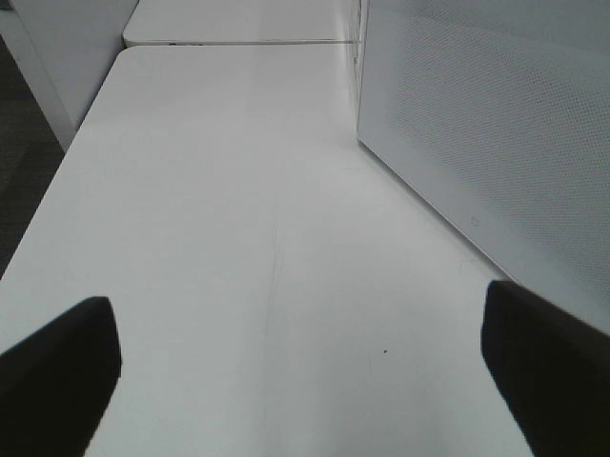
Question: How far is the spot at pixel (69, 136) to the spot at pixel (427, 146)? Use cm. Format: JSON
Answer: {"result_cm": 43.8}

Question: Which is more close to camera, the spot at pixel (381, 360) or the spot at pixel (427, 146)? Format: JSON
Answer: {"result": "spot at pixel (381, 360)"}

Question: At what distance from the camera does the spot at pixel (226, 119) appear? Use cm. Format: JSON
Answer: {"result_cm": 59.8}

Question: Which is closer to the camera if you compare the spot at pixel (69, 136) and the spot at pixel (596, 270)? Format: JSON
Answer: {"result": "spot at pixel (596, 270)"}

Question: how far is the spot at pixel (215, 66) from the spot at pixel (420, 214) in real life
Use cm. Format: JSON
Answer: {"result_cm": 37.9}

